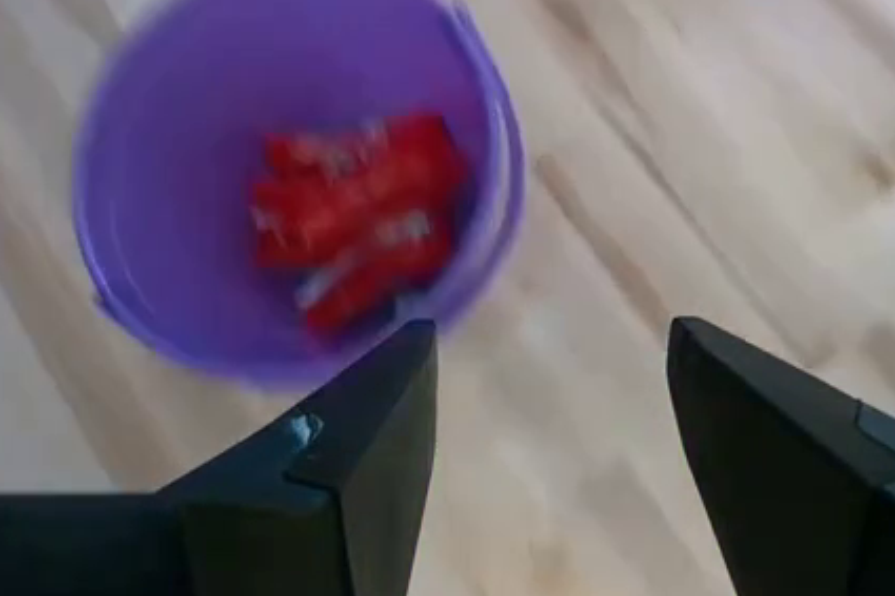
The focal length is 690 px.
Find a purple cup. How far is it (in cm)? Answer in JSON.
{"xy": [306, 43], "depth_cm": 27.0}
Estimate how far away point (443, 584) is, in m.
0.305
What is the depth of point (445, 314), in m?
0.215
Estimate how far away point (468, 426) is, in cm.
31.5
